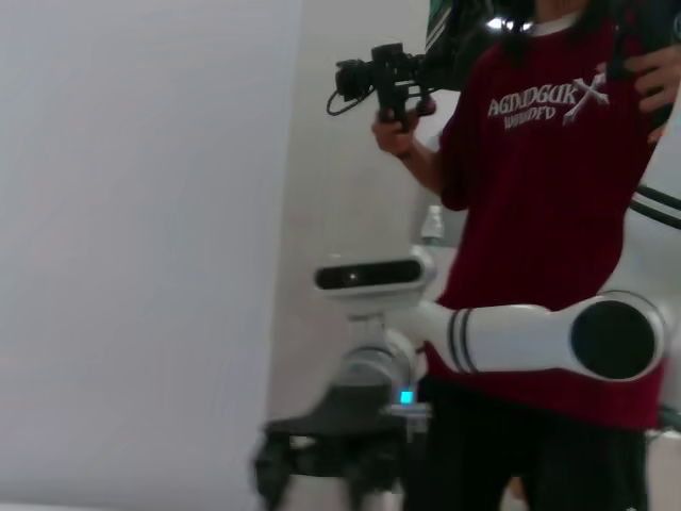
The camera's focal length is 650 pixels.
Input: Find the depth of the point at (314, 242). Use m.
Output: 1.636 metres
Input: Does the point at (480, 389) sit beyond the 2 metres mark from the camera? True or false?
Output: false
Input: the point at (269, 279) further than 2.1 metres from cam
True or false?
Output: false
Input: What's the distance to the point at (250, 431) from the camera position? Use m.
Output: 0.852 metres
